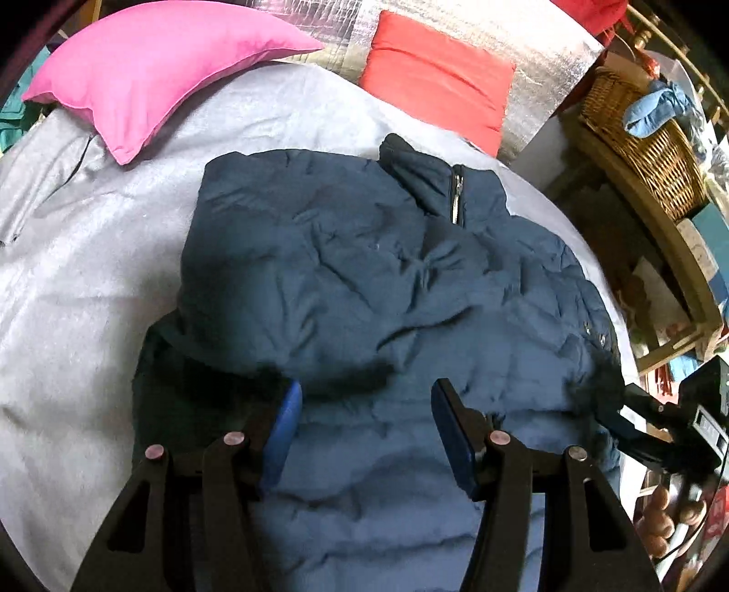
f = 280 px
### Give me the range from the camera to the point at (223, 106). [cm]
26.9 centimeters, roughly.

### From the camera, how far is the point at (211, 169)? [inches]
Roughly 7.3 inches.

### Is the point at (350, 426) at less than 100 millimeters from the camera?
no

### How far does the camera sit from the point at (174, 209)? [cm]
20.0 centimeters.

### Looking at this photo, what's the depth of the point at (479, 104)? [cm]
Roughly 51.6 centimeters from the viewpoint.

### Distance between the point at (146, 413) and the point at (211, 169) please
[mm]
They're about 190 millimeters apart.

